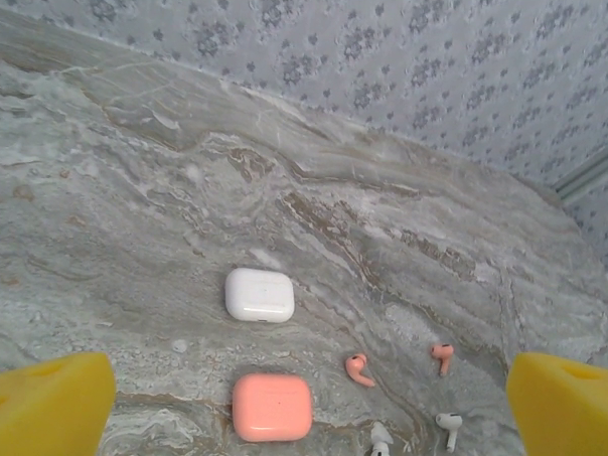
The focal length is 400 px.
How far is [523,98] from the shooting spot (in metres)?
0.63

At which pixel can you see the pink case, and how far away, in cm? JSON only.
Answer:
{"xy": [271, 407], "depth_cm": 27.7}

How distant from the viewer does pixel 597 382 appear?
7.2 cm

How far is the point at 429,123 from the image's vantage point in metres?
0.64

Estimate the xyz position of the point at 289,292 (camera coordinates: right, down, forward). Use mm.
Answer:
(-13, 55, 338)

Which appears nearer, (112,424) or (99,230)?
(112,424)

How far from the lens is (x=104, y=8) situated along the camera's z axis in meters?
0.43

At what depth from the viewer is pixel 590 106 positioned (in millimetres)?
667

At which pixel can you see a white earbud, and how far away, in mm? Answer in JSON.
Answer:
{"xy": [448, 426], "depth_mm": 351}

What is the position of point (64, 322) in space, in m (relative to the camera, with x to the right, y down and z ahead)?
(-0.161, 0.064, 0.264)

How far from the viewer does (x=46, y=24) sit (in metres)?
0.41

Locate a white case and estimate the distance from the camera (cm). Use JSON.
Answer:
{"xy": [260, 294], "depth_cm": 32.4}

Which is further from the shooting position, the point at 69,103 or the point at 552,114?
the point at 552,114

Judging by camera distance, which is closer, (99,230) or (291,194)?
(99,230)

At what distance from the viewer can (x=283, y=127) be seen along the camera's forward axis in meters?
0.50

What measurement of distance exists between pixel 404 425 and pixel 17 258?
0.33m

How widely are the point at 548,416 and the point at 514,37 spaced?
59.8 centimetres

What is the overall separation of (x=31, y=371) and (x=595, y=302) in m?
0.76

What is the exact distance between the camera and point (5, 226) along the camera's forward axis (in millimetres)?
280

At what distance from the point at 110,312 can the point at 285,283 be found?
0.450ft
